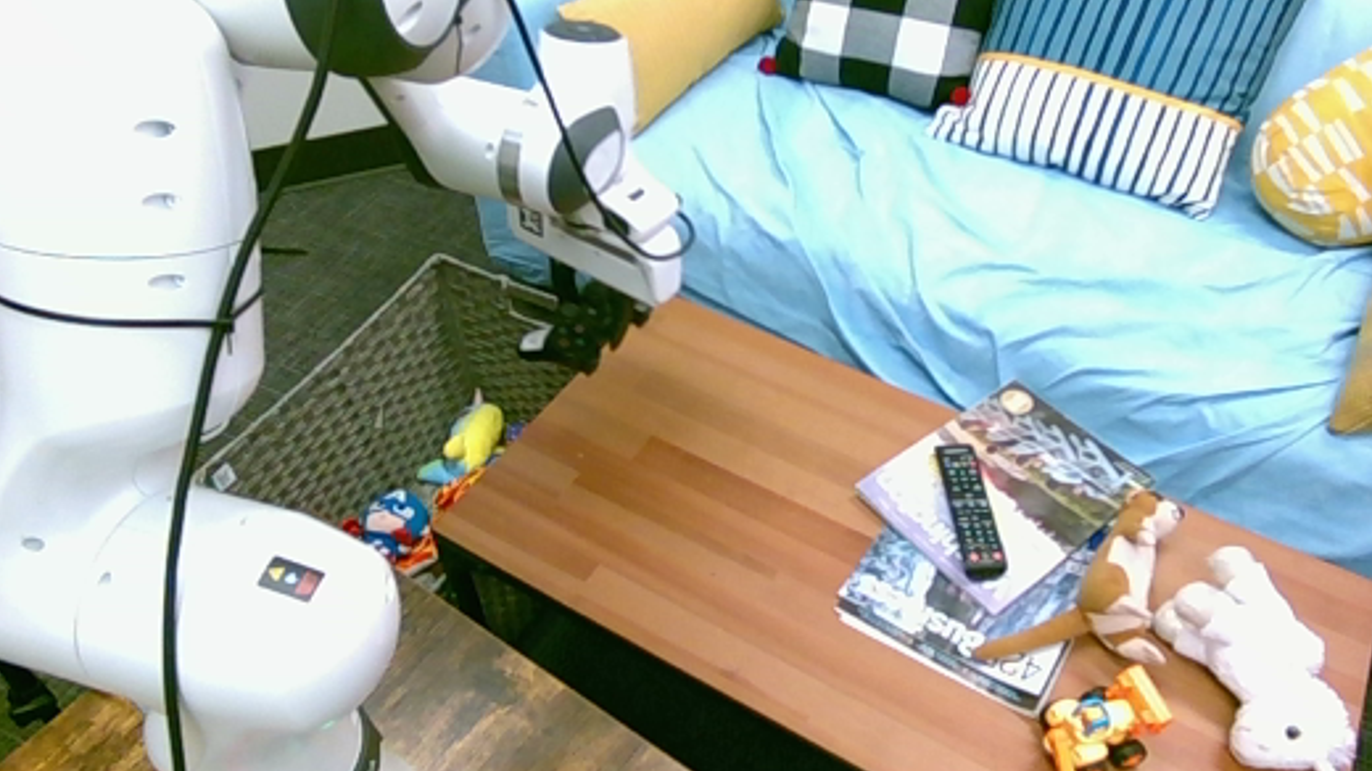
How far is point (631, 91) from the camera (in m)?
0.953
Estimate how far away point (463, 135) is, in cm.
88.4
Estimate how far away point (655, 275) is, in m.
1.024
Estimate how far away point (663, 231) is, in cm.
102.1
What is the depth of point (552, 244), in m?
1.097
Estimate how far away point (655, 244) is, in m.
1.011
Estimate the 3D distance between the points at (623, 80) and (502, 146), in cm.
13.1
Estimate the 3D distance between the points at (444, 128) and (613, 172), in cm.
14.4
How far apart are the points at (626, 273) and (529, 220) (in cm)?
12.7
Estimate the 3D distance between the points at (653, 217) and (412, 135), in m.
0.231
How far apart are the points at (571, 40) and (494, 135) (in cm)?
10.7
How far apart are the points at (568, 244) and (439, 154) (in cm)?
21.5
